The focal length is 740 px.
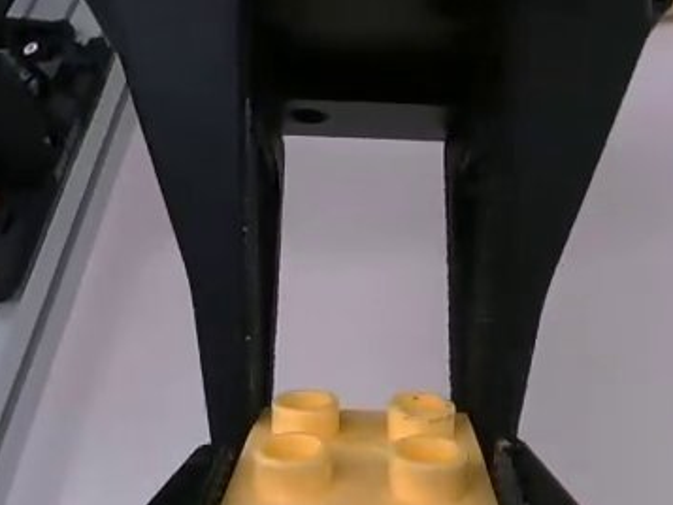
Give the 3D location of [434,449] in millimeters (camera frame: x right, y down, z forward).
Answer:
(12, 24, 90)

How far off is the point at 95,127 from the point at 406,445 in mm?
430

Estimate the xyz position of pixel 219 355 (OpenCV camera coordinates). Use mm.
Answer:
(-16, 14, 106)

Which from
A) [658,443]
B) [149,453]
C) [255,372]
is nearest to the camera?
[255,372]

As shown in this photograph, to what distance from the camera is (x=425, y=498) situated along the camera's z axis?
0.083 meters

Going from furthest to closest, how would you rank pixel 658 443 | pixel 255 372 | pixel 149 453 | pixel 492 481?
pixel 149 453, pixel 658 443, pixel 255 372, pixel 492 481

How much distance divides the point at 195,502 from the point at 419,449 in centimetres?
2.8

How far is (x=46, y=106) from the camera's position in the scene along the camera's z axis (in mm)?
460

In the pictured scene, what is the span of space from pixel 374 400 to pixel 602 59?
0.273m

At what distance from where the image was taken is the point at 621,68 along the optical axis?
0.101 meters

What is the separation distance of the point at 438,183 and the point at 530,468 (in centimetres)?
33.9

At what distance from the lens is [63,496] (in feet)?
1.219

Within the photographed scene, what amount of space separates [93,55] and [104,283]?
0.519 ft

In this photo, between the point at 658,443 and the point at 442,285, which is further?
the point at 442,285

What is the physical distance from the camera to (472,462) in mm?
92

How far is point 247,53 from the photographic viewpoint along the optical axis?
10.2cm

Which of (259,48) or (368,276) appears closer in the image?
(259,48)

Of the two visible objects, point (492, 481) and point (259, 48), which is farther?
point (259, 48)

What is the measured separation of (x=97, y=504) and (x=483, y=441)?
306mm

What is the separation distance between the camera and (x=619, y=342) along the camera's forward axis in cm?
33.8

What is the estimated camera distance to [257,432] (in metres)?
0.100

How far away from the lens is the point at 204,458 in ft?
0.288

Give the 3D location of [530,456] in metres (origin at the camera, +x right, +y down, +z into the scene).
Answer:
(0.022, 0.023, 0.085)
